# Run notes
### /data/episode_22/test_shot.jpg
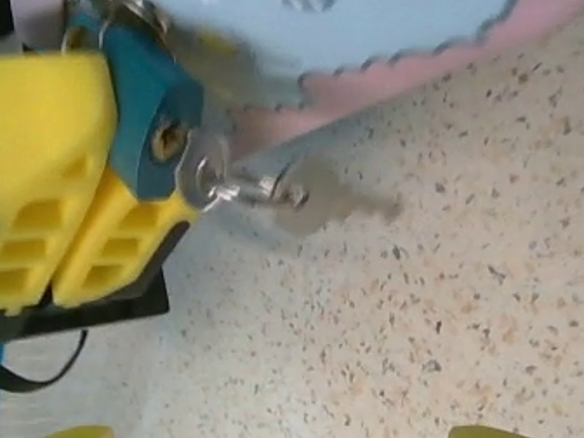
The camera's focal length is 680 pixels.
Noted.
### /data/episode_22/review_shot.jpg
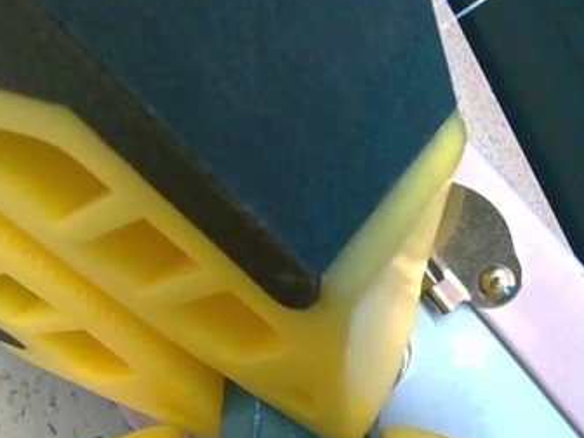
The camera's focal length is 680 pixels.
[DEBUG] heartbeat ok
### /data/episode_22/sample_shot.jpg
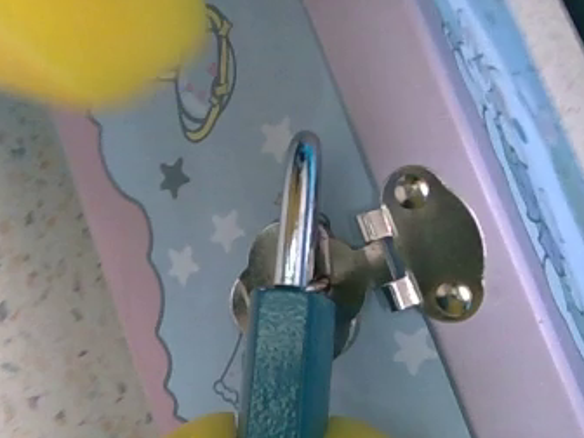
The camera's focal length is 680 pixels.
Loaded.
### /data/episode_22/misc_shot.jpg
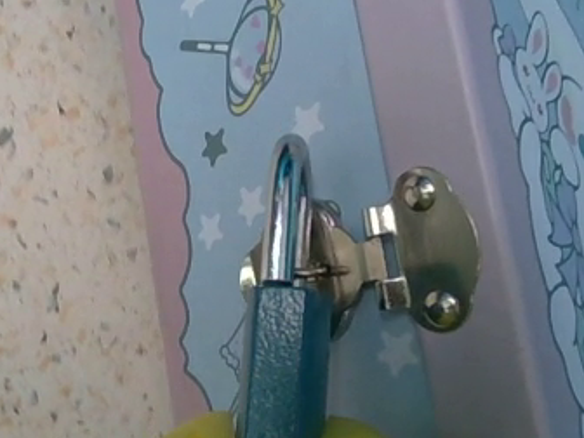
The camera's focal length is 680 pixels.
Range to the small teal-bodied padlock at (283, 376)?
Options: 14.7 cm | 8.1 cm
8.1 cm
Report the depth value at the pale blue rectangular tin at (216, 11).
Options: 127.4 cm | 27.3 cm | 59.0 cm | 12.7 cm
12.7 cm
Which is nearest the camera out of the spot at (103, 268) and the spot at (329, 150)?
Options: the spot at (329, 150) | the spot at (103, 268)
the spot at (329, 150)
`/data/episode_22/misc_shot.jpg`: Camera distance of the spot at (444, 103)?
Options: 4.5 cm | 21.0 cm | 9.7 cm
9.7 cm
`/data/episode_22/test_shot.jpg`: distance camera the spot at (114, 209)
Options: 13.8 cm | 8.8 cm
13.8 cm
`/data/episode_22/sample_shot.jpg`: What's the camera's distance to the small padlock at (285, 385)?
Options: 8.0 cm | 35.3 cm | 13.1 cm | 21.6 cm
8.0 cm
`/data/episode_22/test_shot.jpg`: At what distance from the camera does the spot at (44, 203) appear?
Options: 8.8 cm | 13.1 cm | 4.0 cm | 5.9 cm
13.1 cm
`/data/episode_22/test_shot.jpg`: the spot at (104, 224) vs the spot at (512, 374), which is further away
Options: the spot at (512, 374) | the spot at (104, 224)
the spot at (512, 374)
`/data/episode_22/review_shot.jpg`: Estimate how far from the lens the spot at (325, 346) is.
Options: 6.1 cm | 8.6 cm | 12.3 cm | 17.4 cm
6.1 cm
